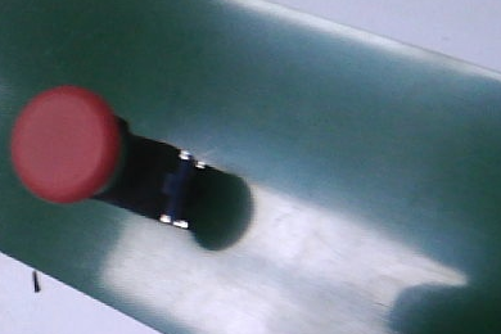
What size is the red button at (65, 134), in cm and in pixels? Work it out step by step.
Real size: about 3.3 cm
Opposite edges: (65, 86), (65, 202)
Size in the image = 202 - 86 = 116 px
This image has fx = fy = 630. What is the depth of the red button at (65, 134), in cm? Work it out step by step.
Distance = focal length * real size / size in the image = 630 * 3.3 / 116 = 17.9 cm
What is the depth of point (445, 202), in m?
0.24
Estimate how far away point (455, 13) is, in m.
0.32
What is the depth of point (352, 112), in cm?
25.3
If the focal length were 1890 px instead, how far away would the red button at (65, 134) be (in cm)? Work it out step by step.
Distance = focal length * real size / size in the image = 1890 * 3.3 / 116 = 53.8 cm
